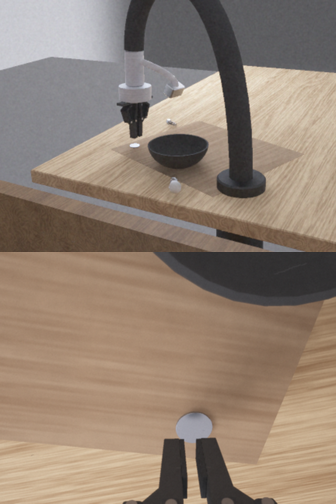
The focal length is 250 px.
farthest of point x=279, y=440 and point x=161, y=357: point x=279, y=440
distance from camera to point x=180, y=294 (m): 0.124
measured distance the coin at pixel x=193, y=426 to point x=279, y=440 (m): 0.059
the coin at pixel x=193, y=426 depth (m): 0.156
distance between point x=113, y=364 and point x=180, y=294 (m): 0.051
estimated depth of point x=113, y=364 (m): 0.138
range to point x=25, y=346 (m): 0.131
